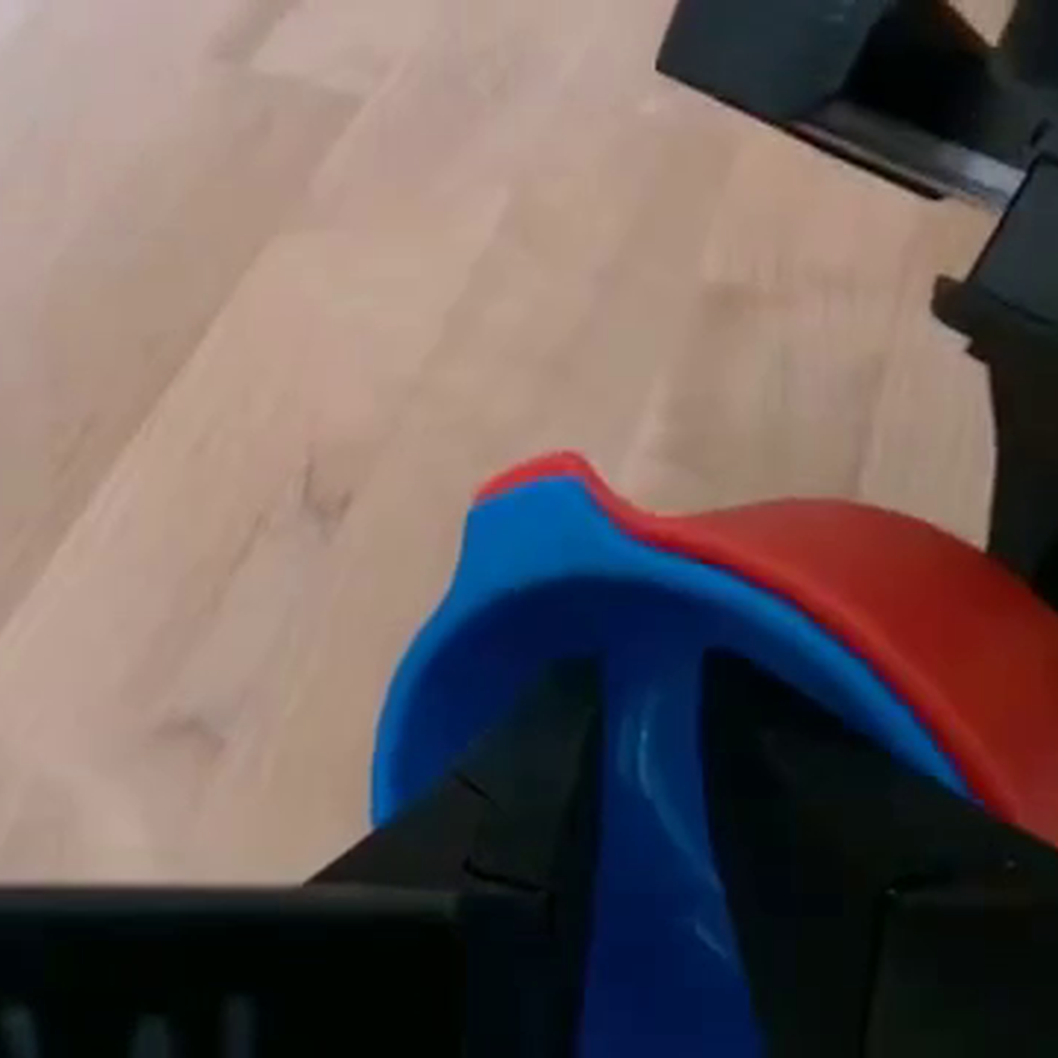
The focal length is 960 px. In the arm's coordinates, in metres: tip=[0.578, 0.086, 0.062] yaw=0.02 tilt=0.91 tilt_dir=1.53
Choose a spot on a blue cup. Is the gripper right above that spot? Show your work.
Blue cup: pixel (501, 636)
Where the gripper would land: (657, 704)
Error right in the picture ~ -0.018 m
Error up in the picture ~ 0.006 m
Picture right, in the arm's axes = (cos(yaw), sin(yaw)) = (cos(0.02), sin(0.02)) = (1.000, 0.020)
Picture up, in the arm's axes = (-sin(yaw), cos(yaw)) = (-0.020, 1.000)
Move = error right * picture right + error up * picture up = -0.018 * (1.000, 0.020) + 0.006 * (-0.020, 1.000) = (-0.018, 0.006) m
New position = tip + move = (0.578, 0.086) + (-0.018, 0.006) = (0.560, 0.092) m
Length of the move = sqrt((-0.018)**2 + 0.006**2) = 0.019 m
Lined up (within 0.02 m)? 0.019 < 0.02, so yes
